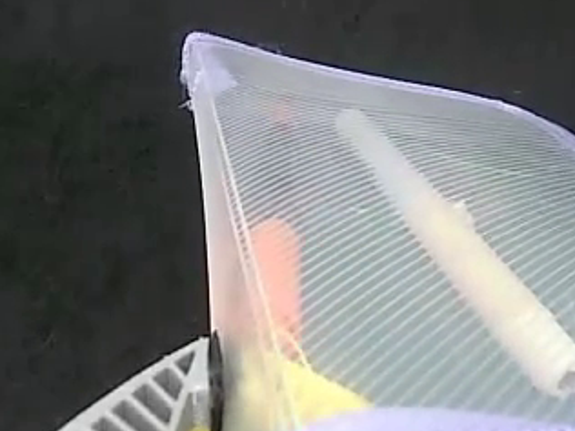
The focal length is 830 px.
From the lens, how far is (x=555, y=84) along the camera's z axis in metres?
0.286

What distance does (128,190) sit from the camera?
10.56 inches

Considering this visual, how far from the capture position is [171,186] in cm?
27.0

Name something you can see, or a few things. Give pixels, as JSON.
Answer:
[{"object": "cream pen", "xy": [461, 259]}]

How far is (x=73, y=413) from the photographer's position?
26.0cm

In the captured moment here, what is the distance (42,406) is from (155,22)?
0.420 ft

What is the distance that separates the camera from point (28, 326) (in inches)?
10.31

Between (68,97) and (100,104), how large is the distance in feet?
0.035

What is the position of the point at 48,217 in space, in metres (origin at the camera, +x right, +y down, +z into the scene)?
(-0.076, 0.001, 0.265)

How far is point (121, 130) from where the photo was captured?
27.0cm

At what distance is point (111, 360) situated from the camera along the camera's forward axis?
0.863ft

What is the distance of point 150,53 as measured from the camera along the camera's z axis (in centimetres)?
27.3

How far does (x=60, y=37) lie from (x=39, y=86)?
0.058 ft

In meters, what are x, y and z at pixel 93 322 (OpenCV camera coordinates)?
(-0.061, 0.034, 0.264)

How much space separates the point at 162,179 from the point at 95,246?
3.0 cm
